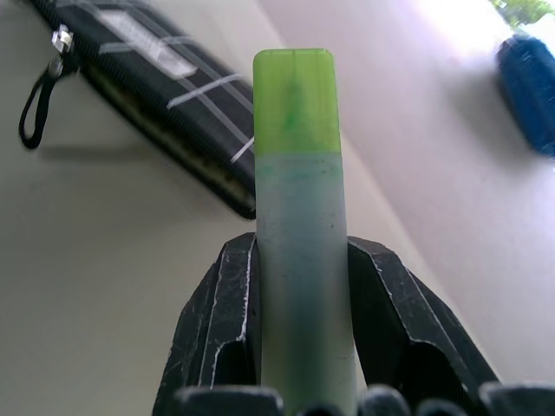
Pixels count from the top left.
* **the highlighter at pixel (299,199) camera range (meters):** 0.09
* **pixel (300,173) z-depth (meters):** 0.09
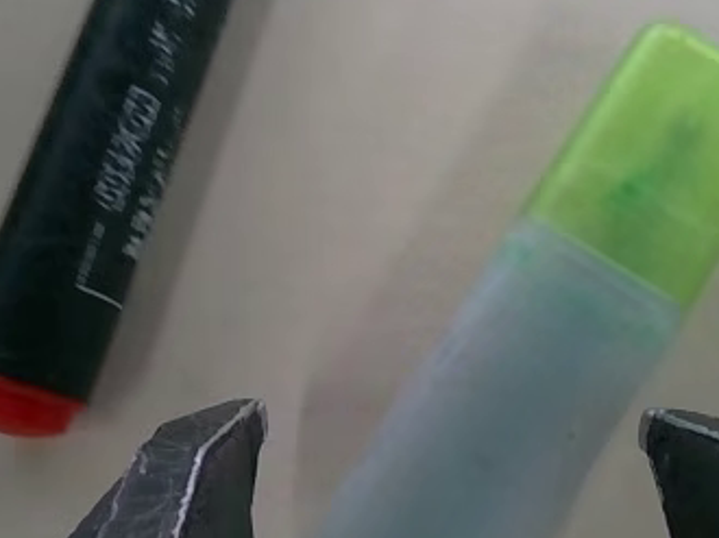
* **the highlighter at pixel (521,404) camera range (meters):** 0.11
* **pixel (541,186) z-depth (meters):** 0.11
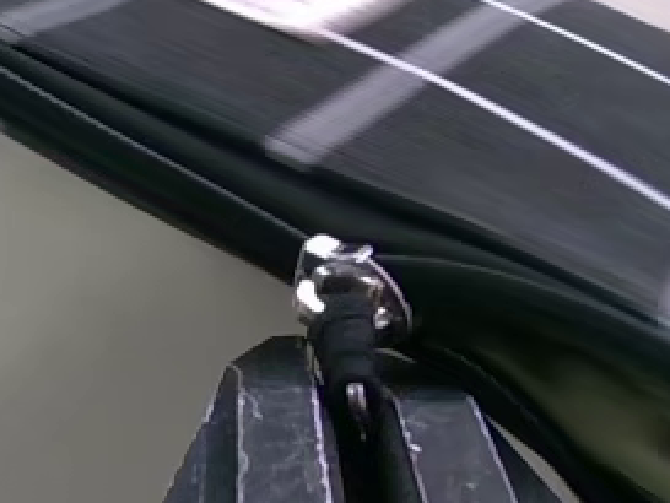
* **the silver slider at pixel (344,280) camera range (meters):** 0.09
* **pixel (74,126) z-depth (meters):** 0.10
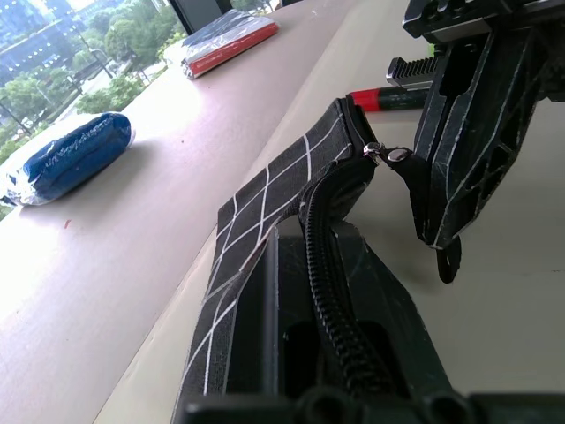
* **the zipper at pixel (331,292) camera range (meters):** 0.06
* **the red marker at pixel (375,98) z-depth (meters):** 0.26
